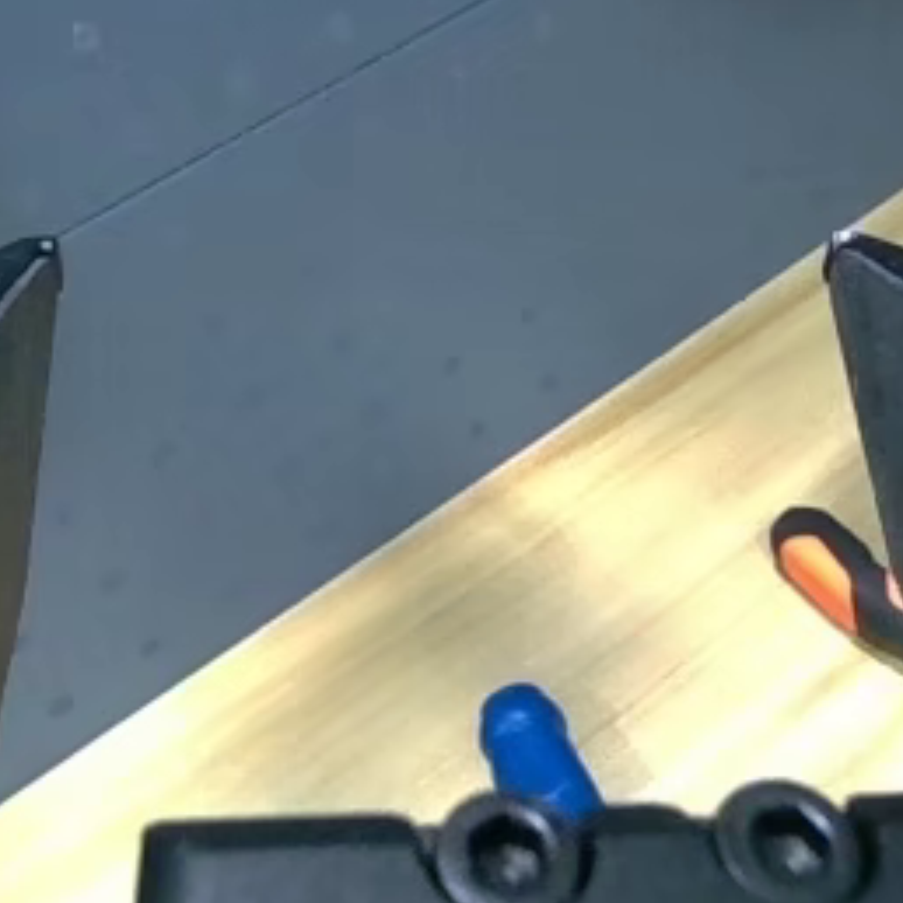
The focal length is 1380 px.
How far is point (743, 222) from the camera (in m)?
0.374
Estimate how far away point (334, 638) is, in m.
0.333
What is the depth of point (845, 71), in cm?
37.3
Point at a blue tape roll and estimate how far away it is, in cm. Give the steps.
Pixel: (523, 726)
Edge pixels: (491, 776), (567, 742)
Apparent size = sqrt((567 - 491)**2 + (776 - 742)**2) = 83 px
Actual size ~ 1.8 cm
Depth = focal length * actual size / apparent size = 1380 * 1.8 / 83 = 29.9 cm
